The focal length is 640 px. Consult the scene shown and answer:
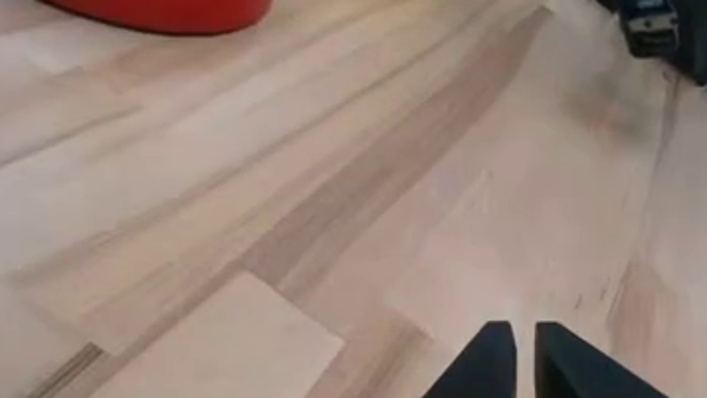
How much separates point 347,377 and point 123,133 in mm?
116

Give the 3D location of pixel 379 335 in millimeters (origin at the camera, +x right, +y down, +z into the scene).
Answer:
(9, 47, 222)

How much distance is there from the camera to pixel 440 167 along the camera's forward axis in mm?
308

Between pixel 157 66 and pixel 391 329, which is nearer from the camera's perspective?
pixel 391 329

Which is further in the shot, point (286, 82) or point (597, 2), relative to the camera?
point (597, 2)

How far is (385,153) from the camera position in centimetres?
29.7

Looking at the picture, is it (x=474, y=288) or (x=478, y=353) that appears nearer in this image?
(x=478, y=353)

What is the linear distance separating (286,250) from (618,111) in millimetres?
322

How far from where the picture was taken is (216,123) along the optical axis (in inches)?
10.46

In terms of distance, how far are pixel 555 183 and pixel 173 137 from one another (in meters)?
0.199

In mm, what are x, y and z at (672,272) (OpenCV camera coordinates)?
(176, 40, 330)

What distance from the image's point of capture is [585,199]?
0.345 metres

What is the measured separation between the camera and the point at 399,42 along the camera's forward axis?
14.85 inches

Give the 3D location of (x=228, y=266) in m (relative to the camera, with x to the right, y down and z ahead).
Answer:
(-0.040, 0.022, 0.219)

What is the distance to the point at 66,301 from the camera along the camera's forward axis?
0.189 metres

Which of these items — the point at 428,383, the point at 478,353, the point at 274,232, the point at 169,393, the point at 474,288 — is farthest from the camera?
the point at 474,288

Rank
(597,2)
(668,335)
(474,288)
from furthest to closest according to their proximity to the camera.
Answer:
1. (597,2)
2. (668,335)
3. (474,288)

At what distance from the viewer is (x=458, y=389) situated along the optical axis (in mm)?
76

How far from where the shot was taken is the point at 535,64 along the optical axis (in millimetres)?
444

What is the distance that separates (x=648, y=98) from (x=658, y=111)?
0.018 metres

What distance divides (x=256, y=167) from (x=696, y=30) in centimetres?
30.7

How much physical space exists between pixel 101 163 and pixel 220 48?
9.4cm

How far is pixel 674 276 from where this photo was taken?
328mm
